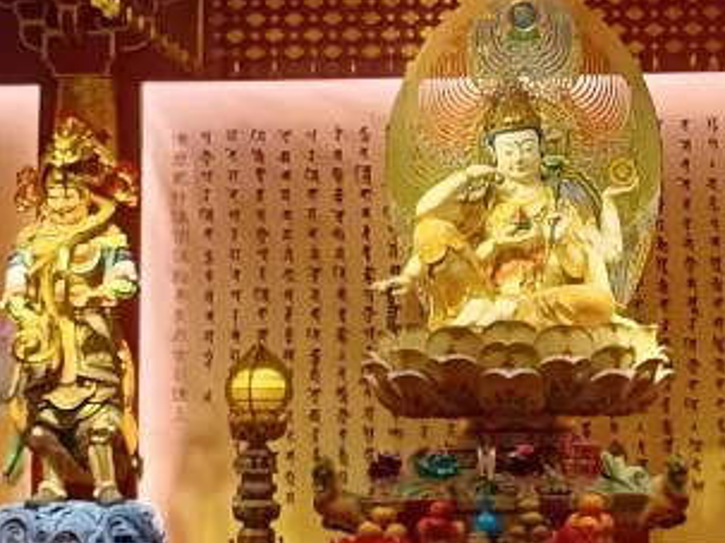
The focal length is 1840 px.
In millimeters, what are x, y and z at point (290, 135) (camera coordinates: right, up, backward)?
(-297, 581, -7922)

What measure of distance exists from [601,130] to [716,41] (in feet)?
2.93

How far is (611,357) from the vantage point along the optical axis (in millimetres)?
6159

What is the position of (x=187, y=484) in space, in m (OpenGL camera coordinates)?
(-0.71, -0.89, -7.89)

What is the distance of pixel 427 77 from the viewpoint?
6.88m

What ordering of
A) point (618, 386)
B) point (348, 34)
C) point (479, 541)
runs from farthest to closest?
point (348, 34)
point (618, 386)
point (479, 541)

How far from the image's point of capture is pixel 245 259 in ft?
25.8

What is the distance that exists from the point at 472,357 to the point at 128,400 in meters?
1.60

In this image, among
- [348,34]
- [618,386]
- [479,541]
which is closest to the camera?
[479,541]

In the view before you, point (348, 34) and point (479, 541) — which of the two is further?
point (348, 34)

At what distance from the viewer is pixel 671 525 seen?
241 inches

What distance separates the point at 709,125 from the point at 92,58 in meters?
2.59

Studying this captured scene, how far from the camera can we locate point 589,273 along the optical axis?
640 cm

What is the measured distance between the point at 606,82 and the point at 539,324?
1082mm

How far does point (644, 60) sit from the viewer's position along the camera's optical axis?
7494 millimetres

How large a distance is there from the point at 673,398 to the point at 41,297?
253cm

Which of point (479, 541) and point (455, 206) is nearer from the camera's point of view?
point (479, 541)

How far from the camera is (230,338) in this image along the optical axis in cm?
788

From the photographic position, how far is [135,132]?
309 inches

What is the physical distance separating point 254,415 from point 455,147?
4.21ft

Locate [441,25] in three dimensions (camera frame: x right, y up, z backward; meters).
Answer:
(0.30, 0.92, -6.90)

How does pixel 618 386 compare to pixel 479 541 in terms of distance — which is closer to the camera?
pixel 479 541

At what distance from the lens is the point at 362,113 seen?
7.91 metres
